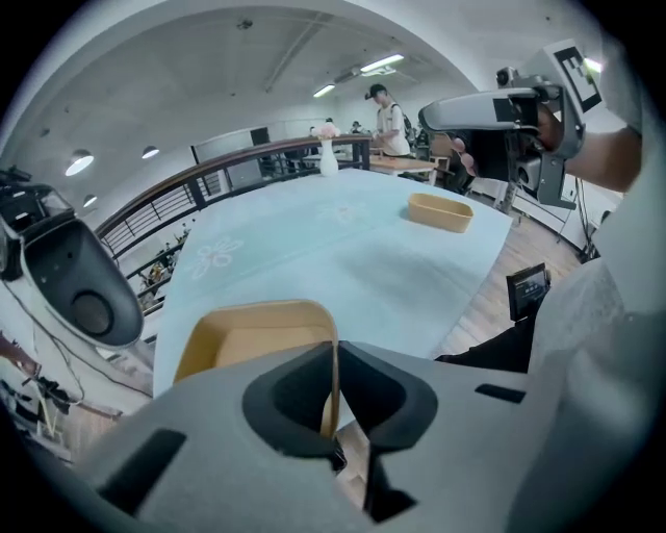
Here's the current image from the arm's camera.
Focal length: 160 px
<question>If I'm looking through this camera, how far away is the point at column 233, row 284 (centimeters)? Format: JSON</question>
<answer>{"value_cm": 25.0}</answer>
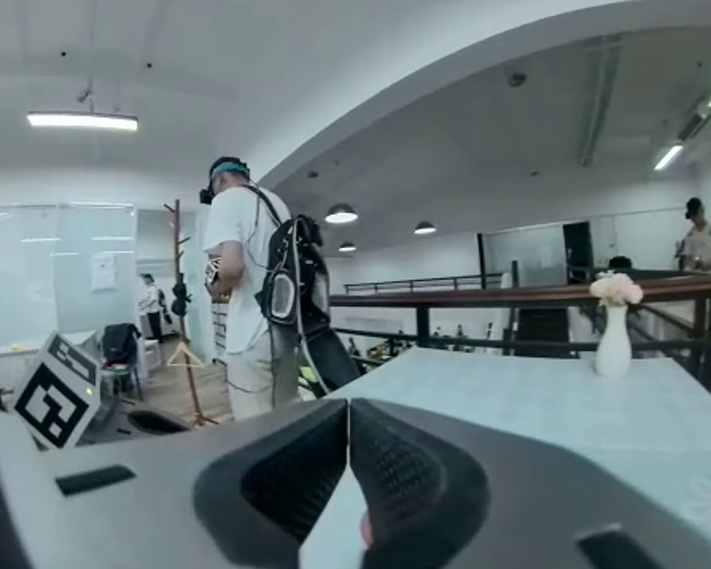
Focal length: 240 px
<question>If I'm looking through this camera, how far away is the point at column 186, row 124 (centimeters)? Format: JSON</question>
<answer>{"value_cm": 258.0}</answer>
